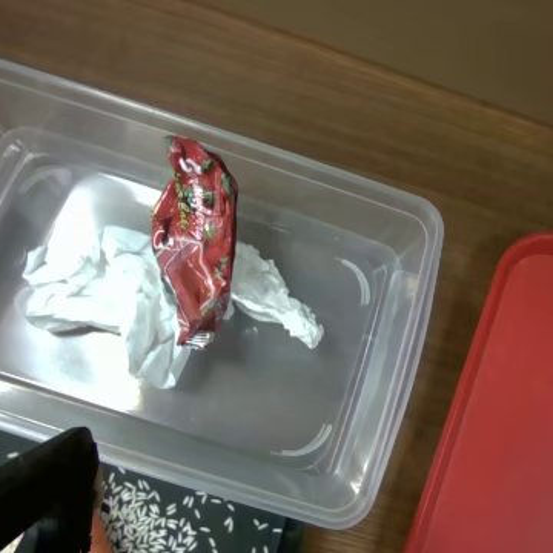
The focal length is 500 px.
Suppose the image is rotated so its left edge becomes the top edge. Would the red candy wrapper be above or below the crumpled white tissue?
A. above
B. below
B

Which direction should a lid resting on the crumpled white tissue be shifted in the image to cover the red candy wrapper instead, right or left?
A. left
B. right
B

